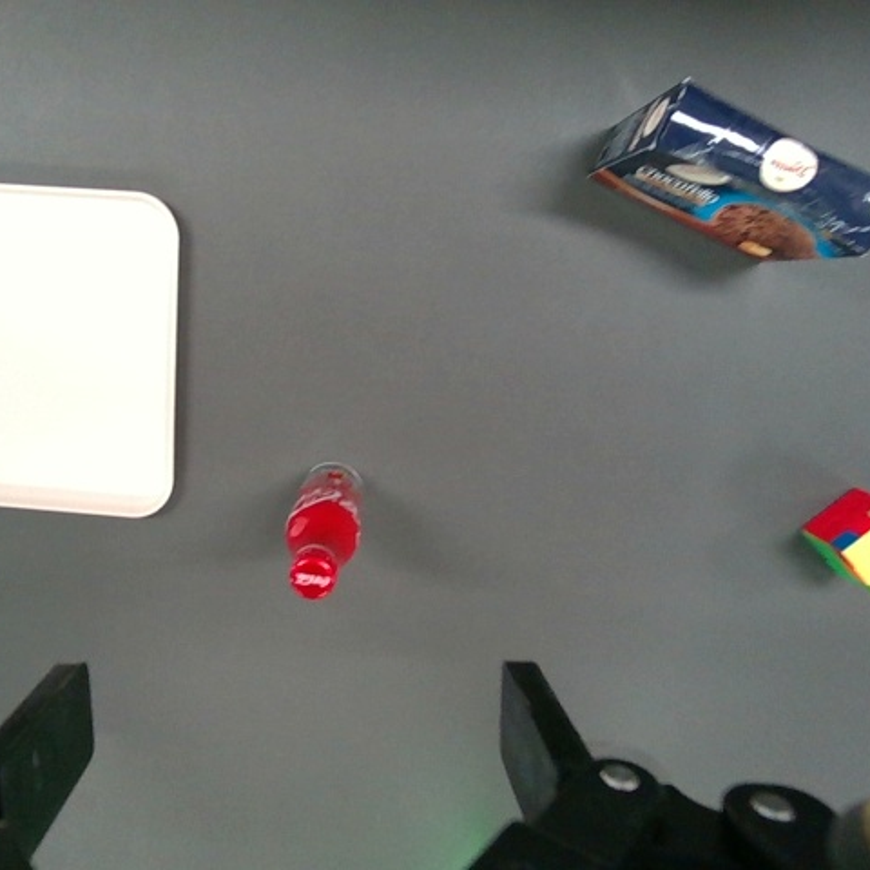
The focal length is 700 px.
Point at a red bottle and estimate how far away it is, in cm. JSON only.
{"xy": [321, 533], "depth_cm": 46.0}
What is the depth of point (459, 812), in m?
0.658
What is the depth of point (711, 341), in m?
0.562
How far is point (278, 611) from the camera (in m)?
0.625
